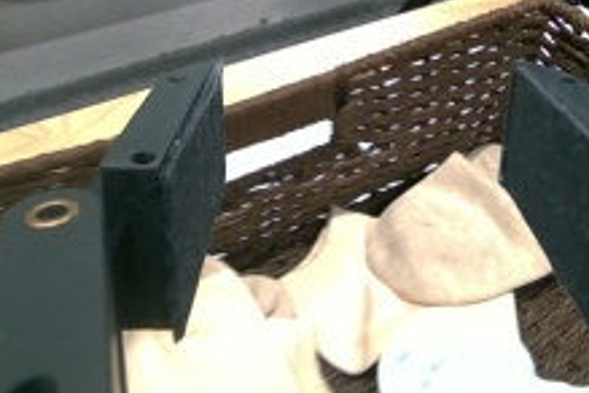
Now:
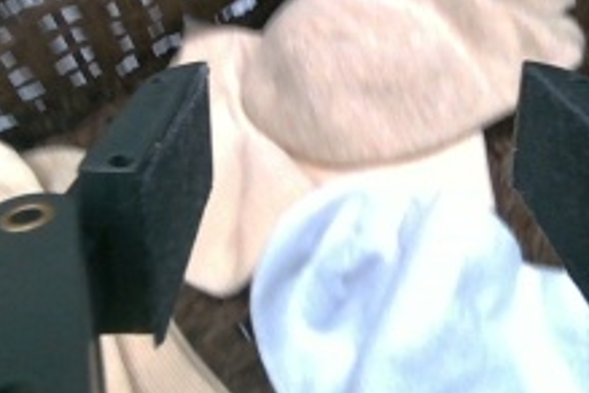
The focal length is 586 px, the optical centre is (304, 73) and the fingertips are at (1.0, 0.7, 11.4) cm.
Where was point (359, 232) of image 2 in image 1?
[436, 341]
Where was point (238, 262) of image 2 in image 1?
[364, 355]
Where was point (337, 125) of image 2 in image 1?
[425, 278]
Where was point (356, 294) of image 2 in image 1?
[435, 378]
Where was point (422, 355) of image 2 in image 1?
out of view
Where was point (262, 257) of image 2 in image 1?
[381, 354]
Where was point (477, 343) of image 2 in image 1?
out of view
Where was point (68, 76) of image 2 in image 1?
[262, 231]
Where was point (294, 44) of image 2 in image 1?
[401, 227]
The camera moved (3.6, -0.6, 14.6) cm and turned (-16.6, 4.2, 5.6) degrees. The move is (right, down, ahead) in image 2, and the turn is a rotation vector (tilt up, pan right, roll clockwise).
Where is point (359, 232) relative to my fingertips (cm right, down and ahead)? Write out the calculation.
In image 1: (436, 341)
Lens distortion: small
Corrected for the turn = (436, 341) rotated by (16.6, -4.2, -5.6) degrees = (398, 143)
Parallax in y = 143 − 232 = -89 px
Pixels from centre = 143 − 73 = 70 px
Depth = (focal length × move down − pixels from centre × move ahead) ÷ parallax = (586 × (-0.6) − 70 × 14.6) ÷ (-89) = (-351.6 − 1022) ÷ (-89) = -1373.6 ÷ (-89) = 15.4 cm
Right of the camera = (x − centre x) × depth ÷ focal length = (359 − 304) × 15.4 ÷ 586 = 1.4 cm
Down from the camera = (y − centre y) × depth ÷ focal length = (232 − 73) × 15.4 ÷ 586 = 4.2 cm
From the fingertips = (right, down, depth) − fingertips = (1.4, 4.2, 15.4) − (1.0, 0.7, 11.4) = (0.4, 3.5, 4.0) cm
Between the fingers? no
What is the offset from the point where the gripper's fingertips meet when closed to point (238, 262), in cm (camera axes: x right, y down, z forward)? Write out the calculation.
In image 1: (364, 355)
Lens distortion: small
Corrected for the turn = (364, 355) rotated by (16.6, -4.2, -5.6) degrees = (334, 162)
Parallax in y = 162 − 262 = -100 px
Pixels from centre = 162 − 73 = 89 px
Depth = (focal length × move down − pixels from centre × move ahead) ÷ parallax = (586 × (-0.6) − 89 × 14.6) ÷ (-100) = (-351.6 − 1299.4) ÷ (-100) = -1651 ÷ (-100) = 16.5 cm
Right of the camera = (x − centre x) × depth ÷ focal length = (238 − 304) × 16.5 ÷ 586 = -1.9 cm
Down from the camera = (y − centre y) × depth ÷ focal length = (262 − 73) × 16.5 ÷ 586 = 5.3 cm
From the fingertips = (right, down, depth) − fingertips = (-1.9, 5.3, 16.5) − (1.0, 0.7, 11.4) = (-2.9, 4.6, 5.1) cm
Between the fingers? no
